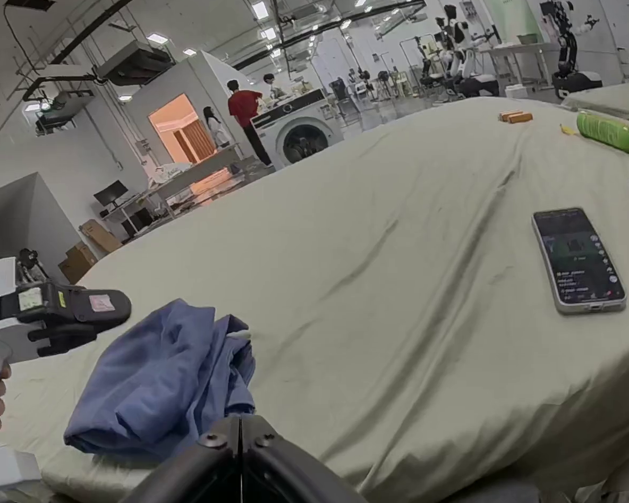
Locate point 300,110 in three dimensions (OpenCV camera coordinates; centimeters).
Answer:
(-6.1, -107.0, 215.9)

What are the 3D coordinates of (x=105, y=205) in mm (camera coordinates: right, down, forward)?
(-4275, -1092, 5248)

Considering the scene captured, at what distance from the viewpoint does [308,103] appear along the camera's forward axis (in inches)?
84.40

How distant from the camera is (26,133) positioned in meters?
4.389

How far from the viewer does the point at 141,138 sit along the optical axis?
638.6cm

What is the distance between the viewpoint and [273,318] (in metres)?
0.350

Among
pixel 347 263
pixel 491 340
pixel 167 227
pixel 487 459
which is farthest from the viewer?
pixel 167 227

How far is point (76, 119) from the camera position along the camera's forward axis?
17.511ft

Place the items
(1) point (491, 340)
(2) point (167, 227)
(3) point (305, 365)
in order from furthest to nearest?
(2) point (167, 227) → (3) point (305, 365) → (1) point (491, 340)

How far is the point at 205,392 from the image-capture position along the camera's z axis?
0.245 m

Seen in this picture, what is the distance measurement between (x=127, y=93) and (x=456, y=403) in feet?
28.013

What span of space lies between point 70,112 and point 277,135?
6.140 meters

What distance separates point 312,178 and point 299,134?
1.626 metres

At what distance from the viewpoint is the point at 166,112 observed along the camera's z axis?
6.457 m

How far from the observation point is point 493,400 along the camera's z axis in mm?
173

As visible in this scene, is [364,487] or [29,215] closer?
[364,487]

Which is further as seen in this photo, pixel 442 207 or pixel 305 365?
pixel 442 207

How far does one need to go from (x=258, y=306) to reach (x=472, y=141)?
0.592m

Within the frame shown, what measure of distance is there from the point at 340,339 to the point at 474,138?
60.5 cm

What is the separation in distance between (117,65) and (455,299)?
6.898m

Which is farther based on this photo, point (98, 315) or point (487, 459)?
point (98, 315)

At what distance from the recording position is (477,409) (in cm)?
17.3

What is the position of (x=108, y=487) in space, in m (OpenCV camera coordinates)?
(-0.194, 0.237, 0.187)
